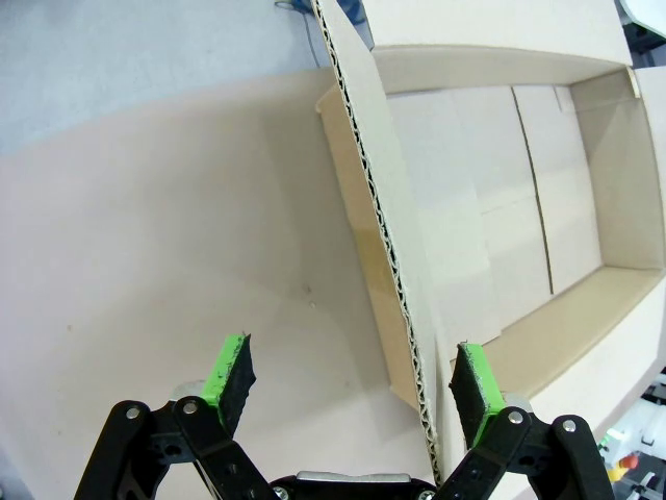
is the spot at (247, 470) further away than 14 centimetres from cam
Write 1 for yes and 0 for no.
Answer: 0
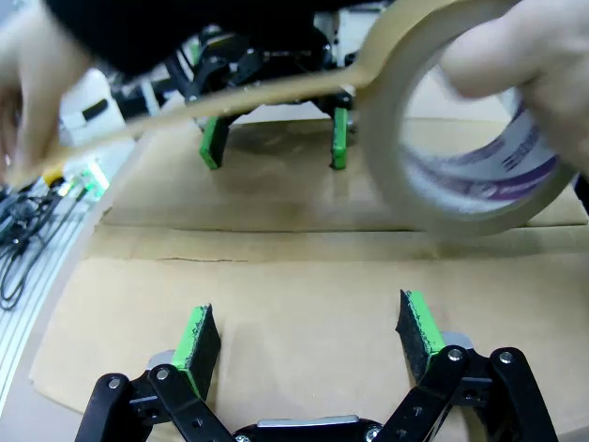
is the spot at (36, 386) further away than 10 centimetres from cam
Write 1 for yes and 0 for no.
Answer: 1
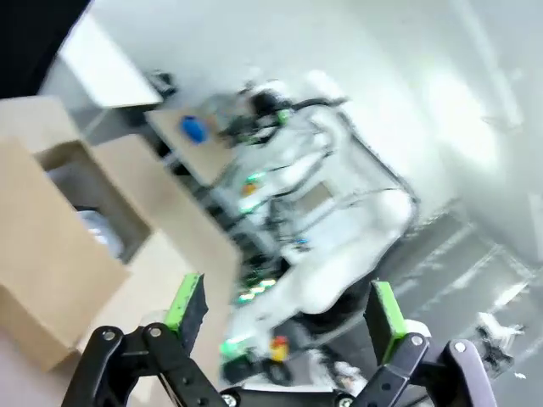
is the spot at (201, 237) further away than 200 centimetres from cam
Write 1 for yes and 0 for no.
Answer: 0
